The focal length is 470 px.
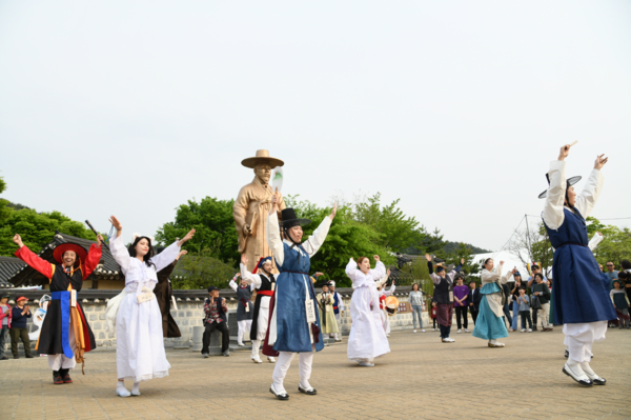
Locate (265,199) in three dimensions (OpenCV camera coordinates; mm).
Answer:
(-1468, -309, 13836)

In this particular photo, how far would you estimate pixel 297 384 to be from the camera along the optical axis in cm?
612

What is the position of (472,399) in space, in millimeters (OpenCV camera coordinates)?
(1572, 1892, 4707)

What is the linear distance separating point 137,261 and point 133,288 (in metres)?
0.35

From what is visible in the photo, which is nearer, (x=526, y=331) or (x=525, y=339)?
(x=525, y=339)

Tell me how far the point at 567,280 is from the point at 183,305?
12840mm

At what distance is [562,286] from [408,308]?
18371mm

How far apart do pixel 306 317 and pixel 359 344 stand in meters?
3.20

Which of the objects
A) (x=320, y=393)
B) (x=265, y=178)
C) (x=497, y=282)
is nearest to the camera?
(x=320, y=393)

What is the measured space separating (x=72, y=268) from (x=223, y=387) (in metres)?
2.98

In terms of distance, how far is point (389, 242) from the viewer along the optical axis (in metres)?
46.9

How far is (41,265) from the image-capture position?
6762 millimetres

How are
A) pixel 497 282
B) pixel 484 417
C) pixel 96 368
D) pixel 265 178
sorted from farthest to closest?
1. pixel 265 178
2. pixel 497 282
3. pixel 96 368
4. pixel 484 417

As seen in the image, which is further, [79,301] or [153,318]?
[79,301]

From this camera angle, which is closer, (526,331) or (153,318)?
(153,318)

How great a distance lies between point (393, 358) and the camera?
9.57 metres

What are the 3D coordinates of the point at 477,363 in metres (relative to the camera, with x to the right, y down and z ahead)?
(2.68, 2.53, 7.77)

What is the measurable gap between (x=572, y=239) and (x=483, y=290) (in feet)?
18.9

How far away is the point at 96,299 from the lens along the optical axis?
14797 millimetres

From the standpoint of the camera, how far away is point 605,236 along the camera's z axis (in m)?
42.3

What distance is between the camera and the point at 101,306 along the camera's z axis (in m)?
14.9

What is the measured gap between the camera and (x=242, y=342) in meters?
13.1

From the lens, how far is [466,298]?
56.4 feet
